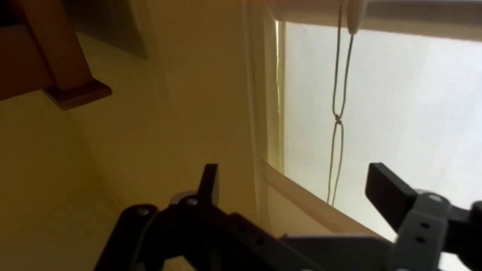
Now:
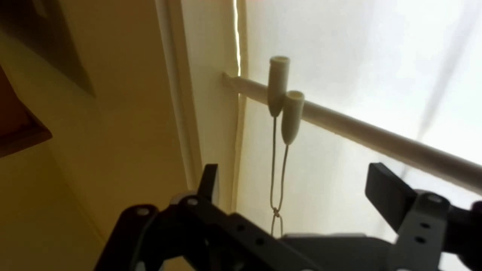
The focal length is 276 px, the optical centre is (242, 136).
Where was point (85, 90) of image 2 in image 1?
[136, 56]
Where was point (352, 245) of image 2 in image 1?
on the gripper
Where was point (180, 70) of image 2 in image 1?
out of view
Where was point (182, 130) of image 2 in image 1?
[248, 53]
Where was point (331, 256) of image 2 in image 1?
on the gripper
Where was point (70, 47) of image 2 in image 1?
[124, 12]
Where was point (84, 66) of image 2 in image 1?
[138, 28]
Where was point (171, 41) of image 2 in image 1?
out of view
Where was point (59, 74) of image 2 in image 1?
[108, 48]
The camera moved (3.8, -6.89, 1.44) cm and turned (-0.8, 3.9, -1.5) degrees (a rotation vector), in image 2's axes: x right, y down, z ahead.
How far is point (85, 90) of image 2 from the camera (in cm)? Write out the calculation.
In image 1: (136, 56)
Lens distortion: small
Corrected for the turn = (136, 56) rotated by (0.8, -3.9, 1.5) degrees = (116, 46)
Parallax in y = 46 − 90 = -44 px
Pixels from centre = 46 − 136 = -90 px
Depth = (focal length × move down − pixels from centre × move ahead) / parallax = (276 × (-6.89) − (-90) × 1.44) / (-44) = (-1901.64 − (-129.6)) / (-44) = -1772.04 / (-44) = 40.3 cm
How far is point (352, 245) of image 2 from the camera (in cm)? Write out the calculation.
In image 1: it moves with the camera, so can't triangulate
Depth ≈ 9.1 cm
